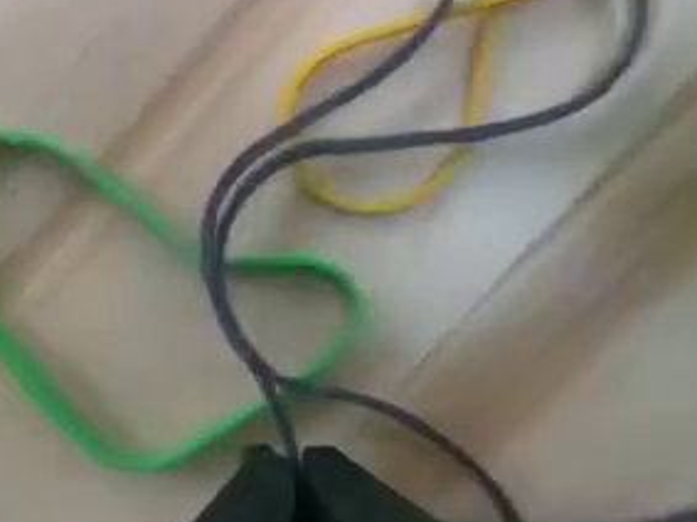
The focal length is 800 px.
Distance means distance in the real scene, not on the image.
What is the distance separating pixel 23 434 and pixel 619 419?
91 mm

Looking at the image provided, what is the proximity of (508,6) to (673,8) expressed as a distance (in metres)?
0.02

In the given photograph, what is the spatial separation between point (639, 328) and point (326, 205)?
0.05 m

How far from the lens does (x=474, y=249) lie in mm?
123

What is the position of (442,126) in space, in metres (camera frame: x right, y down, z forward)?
(0.013, -0.019, 0.122)

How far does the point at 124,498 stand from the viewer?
11.7 centimetres

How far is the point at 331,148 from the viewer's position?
120mm

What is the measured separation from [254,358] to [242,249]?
1.6 centimetres

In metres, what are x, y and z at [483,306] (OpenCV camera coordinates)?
(0.020, 0.007, 0.123)

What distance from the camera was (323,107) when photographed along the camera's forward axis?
120mm

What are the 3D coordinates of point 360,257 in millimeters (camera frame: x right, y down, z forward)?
(1, 0, 121)

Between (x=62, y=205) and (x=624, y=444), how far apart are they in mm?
92

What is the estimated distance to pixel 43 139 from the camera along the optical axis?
11.5 centimetres

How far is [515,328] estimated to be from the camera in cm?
12.4

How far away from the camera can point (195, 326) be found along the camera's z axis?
0.388ft

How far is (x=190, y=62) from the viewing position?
11.8cm

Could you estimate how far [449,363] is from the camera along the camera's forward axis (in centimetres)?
12.3
